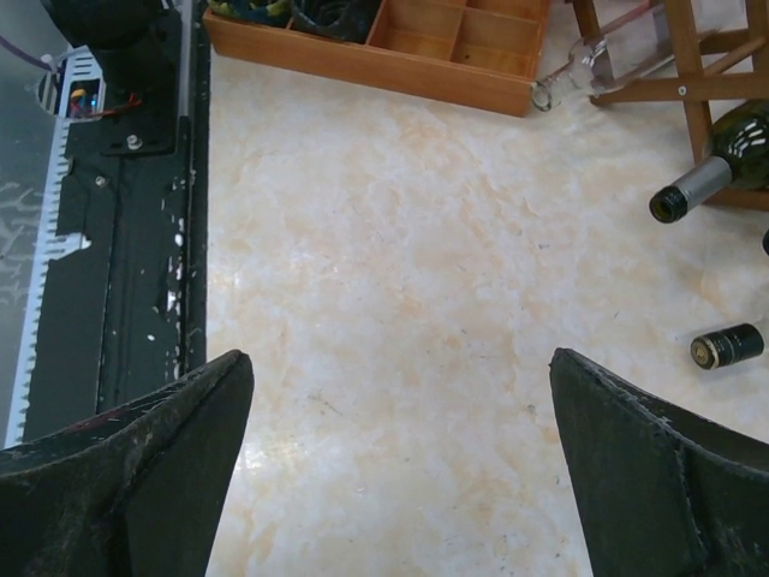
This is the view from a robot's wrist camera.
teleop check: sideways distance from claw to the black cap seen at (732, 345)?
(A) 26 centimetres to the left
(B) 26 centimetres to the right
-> B
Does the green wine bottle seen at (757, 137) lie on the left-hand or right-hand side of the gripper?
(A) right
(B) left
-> A
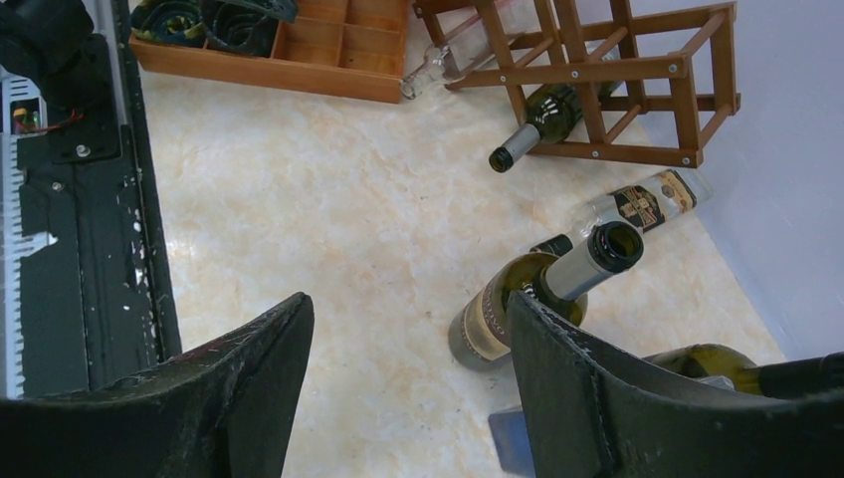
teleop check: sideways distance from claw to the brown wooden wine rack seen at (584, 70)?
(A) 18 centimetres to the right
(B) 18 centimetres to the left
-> A
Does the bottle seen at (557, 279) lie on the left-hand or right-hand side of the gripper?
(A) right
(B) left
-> A
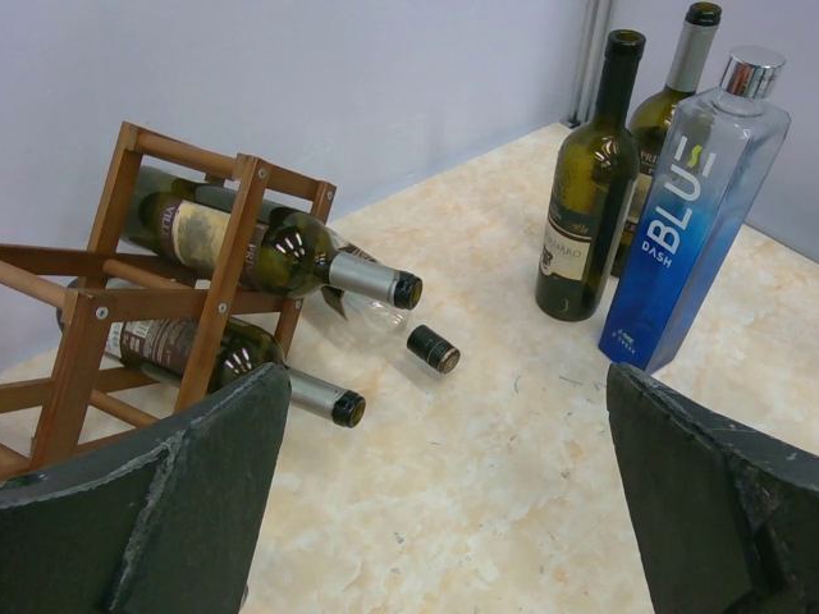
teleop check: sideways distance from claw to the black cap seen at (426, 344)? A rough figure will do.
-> 2 centimetres to the left
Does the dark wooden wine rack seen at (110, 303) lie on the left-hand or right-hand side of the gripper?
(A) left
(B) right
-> A
